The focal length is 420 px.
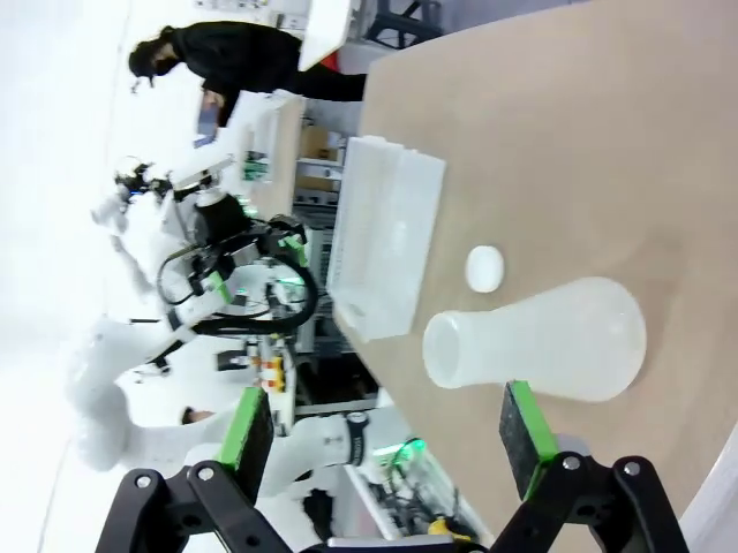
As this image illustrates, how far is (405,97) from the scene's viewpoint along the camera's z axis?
0.66 meters

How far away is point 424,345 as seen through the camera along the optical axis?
268 millimetres

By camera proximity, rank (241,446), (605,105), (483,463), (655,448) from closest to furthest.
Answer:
(241,446), (655,448), (605,105), (483,463)

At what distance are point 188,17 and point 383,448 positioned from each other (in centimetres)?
381.7

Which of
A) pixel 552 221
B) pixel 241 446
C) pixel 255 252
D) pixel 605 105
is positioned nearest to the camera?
pixel 241 446

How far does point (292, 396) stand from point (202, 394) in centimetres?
248.0

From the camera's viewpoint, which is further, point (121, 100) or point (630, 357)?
point (121, 100)

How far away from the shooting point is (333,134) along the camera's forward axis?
141.21 inches

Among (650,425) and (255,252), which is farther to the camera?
(255,252)

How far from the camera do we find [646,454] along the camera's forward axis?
10.34 inches

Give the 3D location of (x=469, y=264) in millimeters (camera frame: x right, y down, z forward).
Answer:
(115, -22, 481)

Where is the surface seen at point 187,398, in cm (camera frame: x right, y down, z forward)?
(-189.9, 118.7, 388.7)

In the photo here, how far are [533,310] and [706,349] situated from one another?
140 mm

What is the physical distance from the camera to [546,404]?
1.228ft

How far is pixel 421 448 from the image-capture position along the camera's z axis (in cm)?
85.0

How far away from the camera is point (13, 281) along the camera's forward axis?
308.7 centimetres

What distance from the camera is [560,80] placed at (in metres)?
0.35

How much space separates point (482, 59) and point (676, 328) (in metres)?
0.40

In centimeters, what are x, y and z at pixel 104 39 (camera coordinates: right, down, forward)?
(-239.6, -217.7, 271.2)

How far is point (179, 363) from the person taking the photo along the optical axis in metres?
3.93

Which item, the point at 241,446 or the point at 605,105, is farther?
the point at 605,105

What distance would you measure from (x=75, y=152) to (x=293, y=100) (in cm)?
282.7

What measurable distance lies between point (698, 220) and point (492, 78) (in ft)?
1.02
